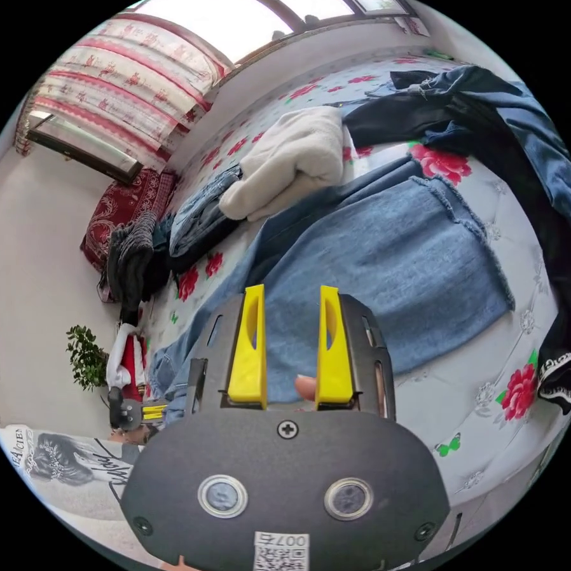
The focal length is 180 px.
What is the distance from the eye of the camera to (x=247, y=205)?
0.36m

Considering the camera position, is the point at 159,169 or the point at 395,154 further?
the point at 159,169

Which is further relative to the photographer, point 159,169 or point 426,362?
point 159,169

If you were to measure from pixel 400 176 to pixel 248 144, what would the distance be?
31.33 inches

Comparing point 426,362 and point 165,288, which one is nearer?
point 426,362

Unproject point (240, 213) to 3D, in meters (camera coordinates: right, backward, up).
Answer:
(-0.101, -0.385, 0.164)

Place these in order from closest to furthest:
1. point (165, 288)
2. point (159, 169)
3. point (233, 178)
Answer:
point (233, 178), point (165, 288), point (159, 169)

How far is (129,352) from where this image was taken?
2.100ft

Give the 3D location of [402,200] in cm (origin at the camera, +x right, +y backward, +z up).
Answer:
(18.4, -23.3, 13.5)

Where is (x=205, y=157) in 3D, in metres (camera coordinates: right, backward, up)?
(-0.593, -1.080, 0.969)

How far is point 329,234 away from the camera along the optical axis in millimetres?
289

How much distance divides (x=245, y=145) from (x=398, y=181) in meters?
0.81

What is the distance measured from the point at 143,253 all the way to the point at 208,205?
337 mm

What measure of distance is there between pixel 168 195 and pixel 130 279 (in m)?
1.10

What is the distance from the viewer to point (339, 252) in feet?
0.89

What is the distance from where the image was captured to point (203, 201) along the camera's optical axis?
1.449 ft

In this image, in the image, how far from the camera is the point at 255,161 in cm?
37.1

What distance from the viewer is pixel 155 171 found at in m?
1.15

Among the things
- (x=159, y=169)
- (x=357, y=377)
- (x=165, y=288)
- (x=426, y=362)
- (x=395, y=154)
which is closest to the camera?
(x=357, y=377)

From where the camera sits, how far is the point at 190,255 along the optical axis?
53.1 cm

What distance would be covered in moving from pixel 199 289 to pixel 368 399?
0.54 meters

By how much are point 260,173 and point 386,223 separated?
9.55 inches

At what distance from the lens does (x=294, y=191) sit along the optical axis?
34.1 cm
